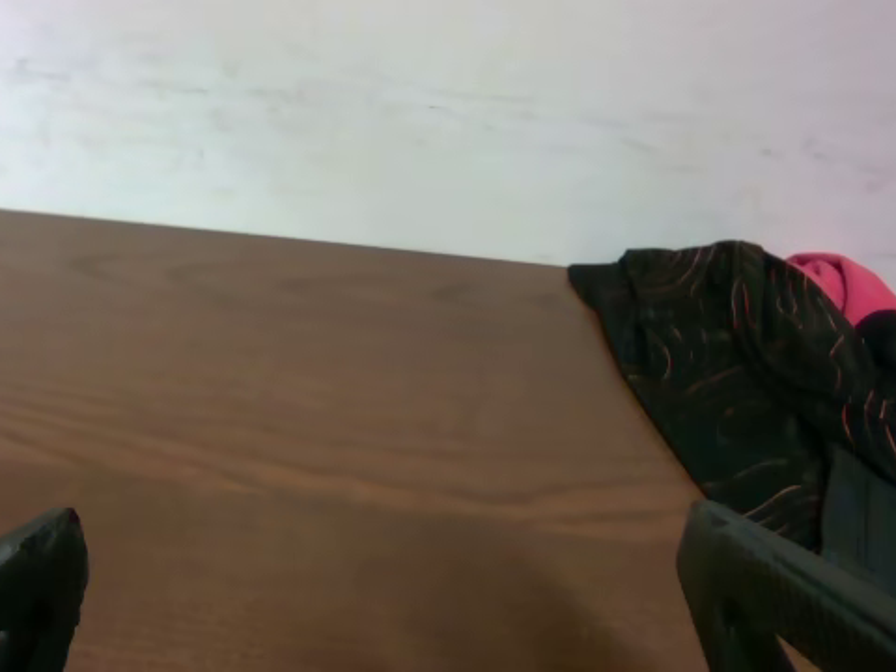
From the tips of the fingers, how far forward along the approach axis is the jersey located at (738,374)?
30.4cm
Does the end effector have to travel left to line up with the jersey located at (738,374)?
Nope
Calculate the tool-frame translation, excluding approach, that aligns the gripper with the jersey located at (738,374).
Right: 25.2cm / down: 13.1cm
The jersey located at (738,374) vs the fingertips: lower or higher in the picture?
Higher
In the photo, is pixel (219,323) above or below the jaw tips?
Above
